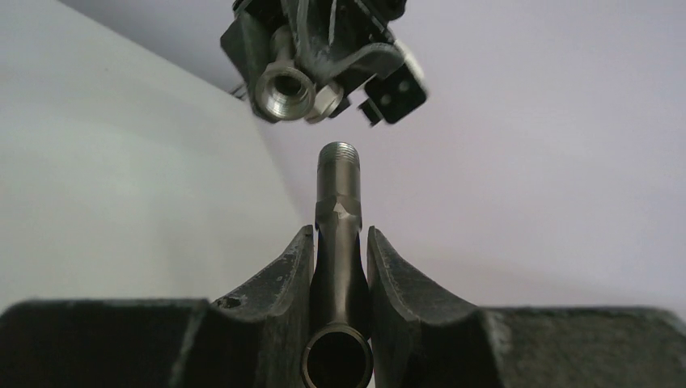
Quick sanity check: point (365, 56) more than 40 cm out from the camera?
no
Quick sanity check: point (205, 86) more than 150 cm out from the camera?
no
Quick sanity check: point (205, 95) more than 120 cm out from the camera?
no
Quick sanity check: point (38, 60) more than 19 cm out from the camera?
yes
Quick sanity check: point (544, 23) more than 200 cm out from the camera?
no
